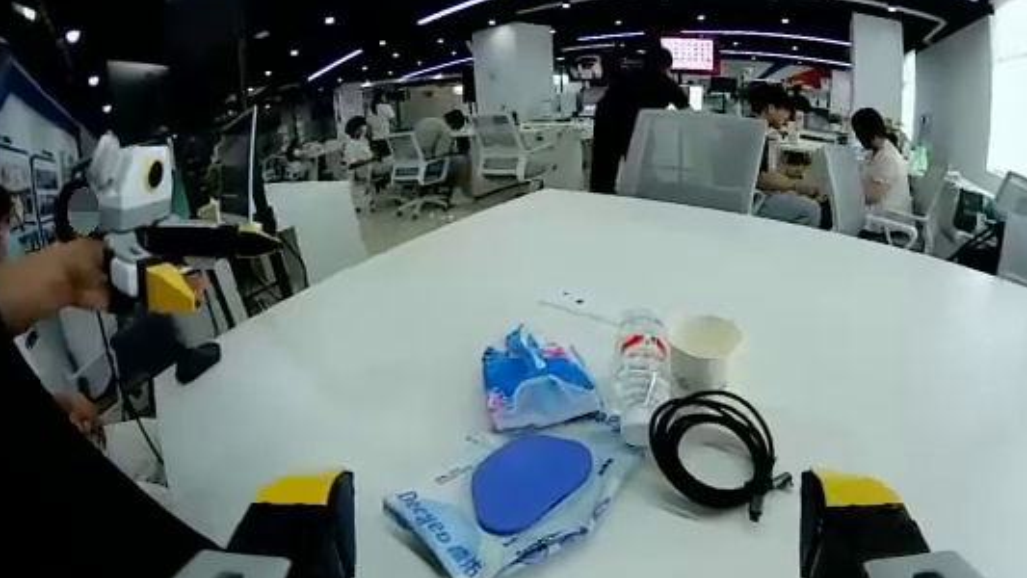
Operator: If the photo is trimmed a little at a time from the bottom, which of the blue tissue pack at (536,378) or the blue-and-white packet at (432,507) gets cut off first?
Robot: the blue-and-white packet
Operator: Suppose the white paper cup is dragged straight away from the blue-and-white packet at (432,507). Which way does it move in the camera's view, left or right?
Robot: right
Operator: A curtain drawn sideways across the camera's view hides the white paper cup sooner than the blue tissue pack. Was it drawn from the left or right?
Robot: right
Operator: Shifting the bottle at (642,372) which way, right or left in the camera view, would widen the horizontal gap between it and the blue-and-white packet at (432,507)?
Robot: right
